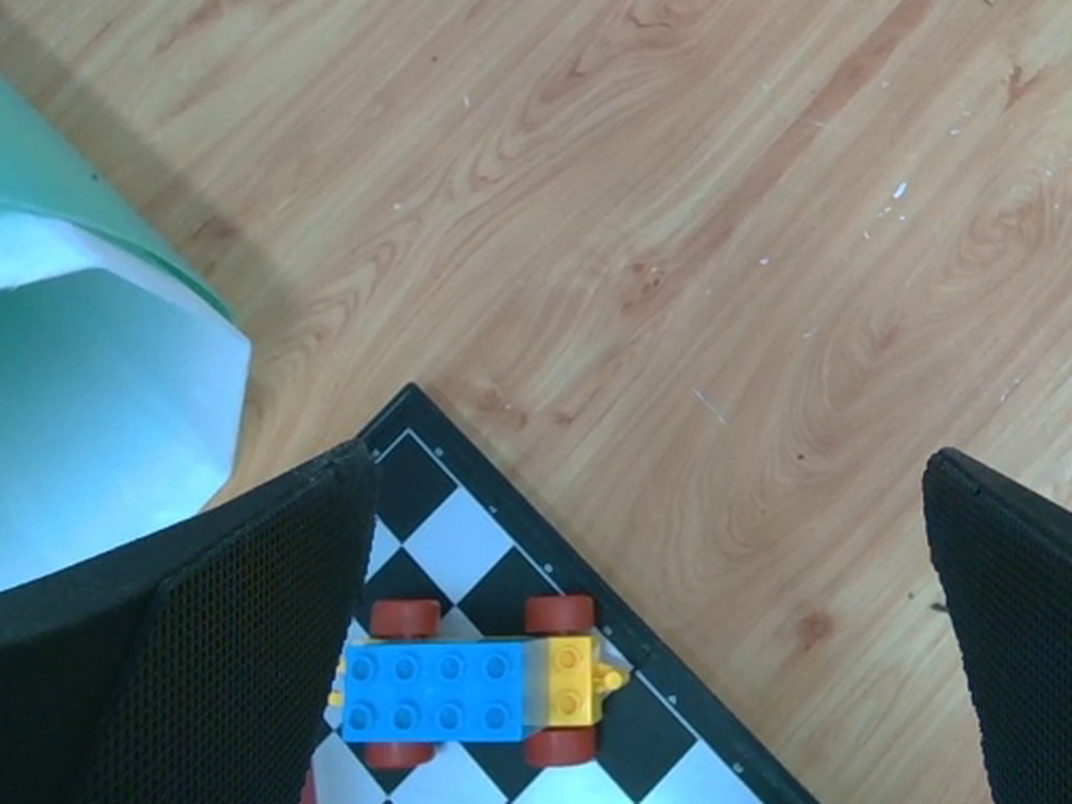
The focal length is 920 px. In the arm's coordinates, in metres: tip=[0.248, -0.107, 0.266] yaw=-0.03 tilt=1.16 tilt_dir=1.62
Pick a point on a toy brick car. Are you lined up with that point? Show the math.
Toy brick car: at (437, 690)
Going straight down, the gripper lands at: (752, 559)
Error right in the image: about -0.100 m
Error up in the image: about -0.050 m
Image right, in the arm's axes = (cos(yaw), sin(yaw)) = (cos(-0.03), sin(-0.03)) = (1.000, -0.030)
Image up, in the arm's axes = (-sin(yaw), cos(yaw)) = (0.030, 1.000)
Move = error right * image right + error up * image up = -0.100 * (1.000, -0.030) + (-0.050) * (0.030, 1.000) = (-0.102, -0.047) m
Target = tip + move = (0.248, -0.107) + (-0.102, -0.047) = (0.146, -0.154) m
Length of the move = sqrt((-0.102)^2 + (-0.047)^2) = 0.112 m
Lined up (within 0.02 m)? 0.112 >= 0.02, so no
